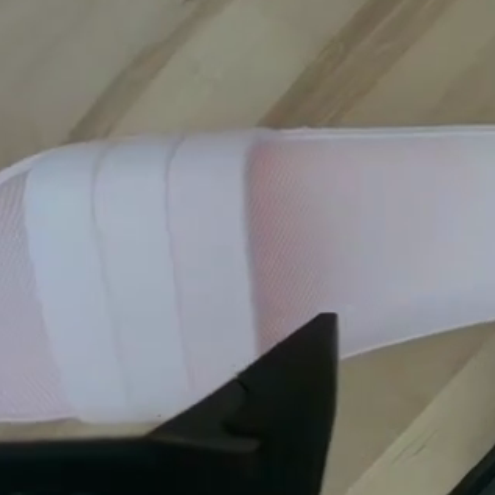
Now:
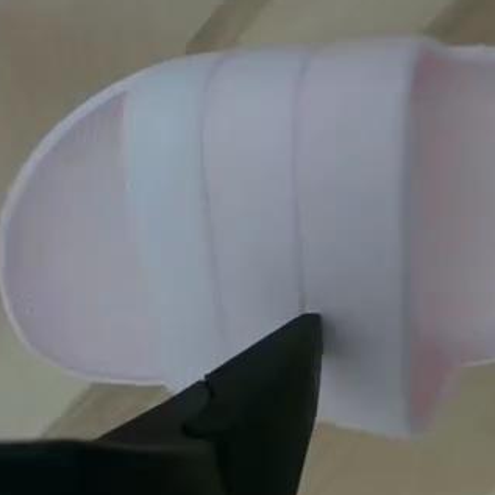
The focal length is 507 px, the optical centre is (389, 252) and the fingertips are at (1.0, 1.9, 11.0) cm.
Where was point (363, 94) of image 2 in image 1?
[212, 173]
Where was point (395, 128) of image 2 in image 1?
[236, 197]
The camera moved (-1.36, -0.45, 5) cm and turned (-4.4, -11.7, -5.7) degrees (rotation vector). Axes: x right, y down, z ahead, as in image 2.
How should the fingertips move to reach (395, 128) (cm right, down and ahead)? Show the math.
Same point in image 1: (236, 197)
Lens distortion: small
With the camera's turn undone = (236, 197) rotated by (4.4, 11.7, 5.7) degrees = (350, 150)
Disparity in x = 350 − 395 = -45 px
Pixels from centre = 350 − 389 = -39 px
Depth = (focal length × move right − pixels from centre × move ahead) ÷ disparity = (507 × (-1.36) − (-39) × 5) ÷ (-45) = (-689.52 − (-195)) ÷ (-45) = -494.52 ÷ (-45) = 11.0 cm
Right of the camera = (x − centre x) × depth ÷ focal length = (395 − 389) × 11.0 ÷ 507 = 0.1 cm
Down from the camera = (y − centre y) × depth ÷ focal length = (128 − 252) × 11.0 ÷ 507 = -2.7 cm
Offset = (right, down, depth) − fingertips = (0.1, -2.7, 11.0) − (1.0, 1.9, 11.0) = (-0.9, -4.6, 0.0) cm
If I closed now, would that point be between the fingertips? no
